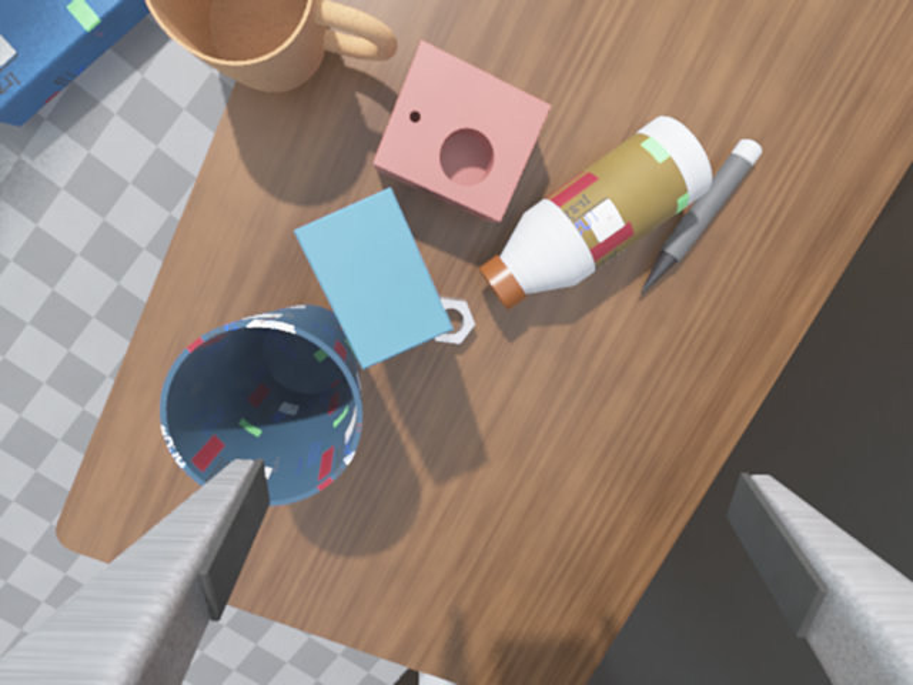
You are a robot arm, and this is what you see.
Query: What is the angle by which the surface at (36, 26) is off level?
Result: 0 deg
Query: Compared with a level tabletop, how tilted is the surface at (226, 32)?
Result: 0 deg
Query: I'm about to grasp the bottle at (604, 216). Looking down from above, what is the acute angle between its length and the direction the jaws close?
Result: 37 deg
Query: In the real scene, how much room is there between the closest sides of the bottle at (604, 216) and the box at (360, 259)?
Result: 1 in
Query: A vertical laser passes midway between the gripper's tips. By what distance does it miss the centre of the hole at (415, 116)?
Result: 4 in
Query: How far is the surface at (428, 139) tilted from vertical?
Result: 90 deg
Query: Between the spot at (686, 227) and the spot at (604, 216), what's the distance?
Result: 3 in
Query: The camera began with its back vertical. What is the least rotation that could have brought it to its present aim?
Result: 76 deg
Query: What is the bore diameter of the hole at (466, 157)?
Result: 1 in
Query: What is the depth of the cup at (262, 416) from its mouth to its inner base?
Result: 4 in
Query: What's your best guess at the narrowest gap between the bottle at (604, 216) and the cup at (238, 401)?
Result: 3 in
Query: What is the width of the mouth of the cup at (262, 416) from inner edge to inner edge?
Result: 3 in
